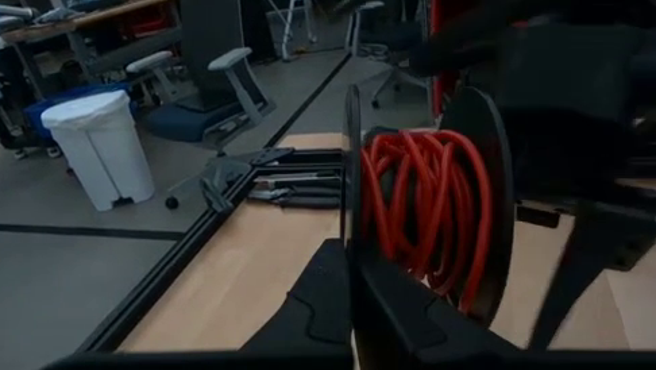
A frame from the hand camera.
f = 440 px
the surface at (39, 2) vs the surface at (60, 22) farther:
the surface at (39, 2)
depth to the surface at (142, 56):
3.25 meters
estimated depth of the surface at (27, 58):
3.10 meters
